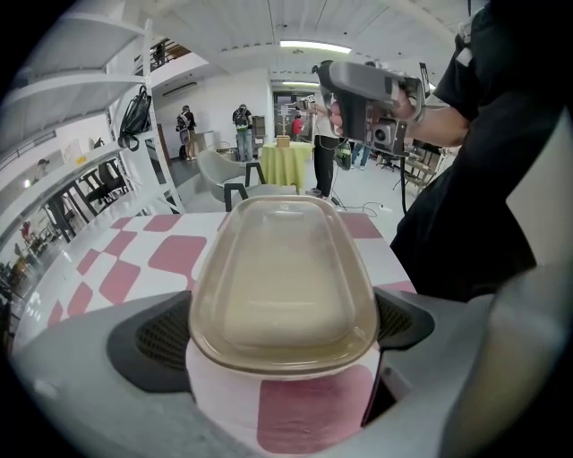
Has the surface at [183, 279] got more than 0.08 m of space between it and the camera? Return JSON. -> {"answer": true}
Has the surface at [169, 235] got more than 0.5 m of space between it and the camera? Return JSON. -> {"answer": false}
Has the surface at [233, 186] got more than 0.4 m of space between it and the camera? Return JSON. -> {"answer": true}
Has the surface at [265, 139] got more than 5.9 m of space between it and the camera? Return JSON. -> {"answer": false}
